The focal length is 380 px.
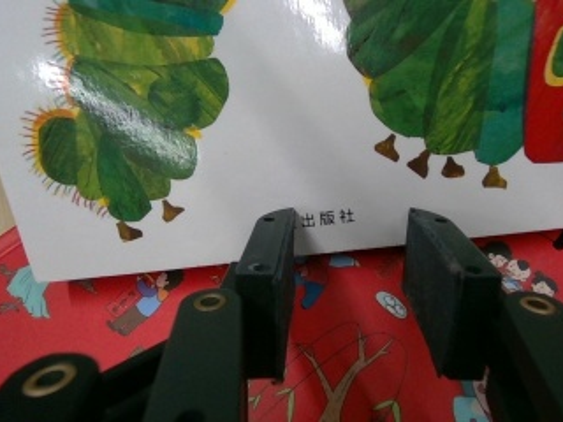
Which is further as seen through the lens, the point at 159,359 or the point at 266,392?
the point at 266,392

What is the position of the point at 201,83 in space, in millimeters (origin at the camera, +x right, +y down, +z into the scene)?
(-18, -29, 90)

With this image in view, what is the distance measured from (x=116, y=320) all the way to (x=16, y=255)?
0.049m

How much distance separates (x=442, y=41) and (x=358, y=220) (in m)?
0.045

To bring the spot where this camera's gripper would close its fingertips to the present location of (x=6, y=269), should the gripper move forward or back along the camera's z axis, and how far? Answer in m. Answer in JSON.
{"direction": "forward", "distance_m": 0.024}

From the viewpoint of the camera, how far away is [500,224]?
0.295 feet

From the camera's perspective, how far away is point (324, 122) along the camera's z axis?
0.089 m

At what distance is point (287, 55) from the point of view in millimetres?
86

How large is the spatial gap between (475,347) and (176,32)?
90mm

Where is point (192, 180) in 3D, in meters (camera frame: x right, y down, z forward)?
(-0.021, -0.008, 0.096)

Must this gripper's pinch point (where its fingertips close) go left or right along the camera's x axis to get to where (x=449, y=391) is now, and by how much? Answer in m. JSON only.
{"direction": "right", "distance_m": 0.023}

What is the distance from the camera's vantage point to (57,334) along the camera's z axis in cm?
11.9

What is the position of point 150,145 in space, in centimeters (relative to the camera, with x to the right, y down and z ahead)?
(-3.1, -1.6, 9.5)

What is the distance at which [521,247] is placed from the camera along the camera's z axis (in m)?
0.105

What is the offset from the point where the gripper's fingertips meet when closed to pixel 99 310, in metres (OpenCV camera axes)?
(-0.073, 0.024, 0.010)

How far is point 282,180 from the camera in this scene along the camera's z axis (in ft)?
0.306

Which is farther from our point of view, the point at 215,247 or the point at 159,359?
the point at 215,247

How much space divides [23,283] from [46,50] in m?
0.078

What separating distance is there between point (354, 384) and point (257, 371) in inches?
1.40

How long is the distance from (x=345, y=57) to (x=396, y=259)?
58 mm

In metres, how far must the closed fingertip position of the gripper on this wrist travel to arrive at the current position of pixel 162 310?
0.058

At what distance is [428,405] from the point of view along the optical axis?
0.090 m

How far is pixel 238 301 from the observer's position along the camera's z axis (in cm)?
6.6

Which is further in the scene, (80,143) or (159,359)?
(80,143)

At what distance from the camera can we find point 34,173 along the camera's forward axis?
0.324ft
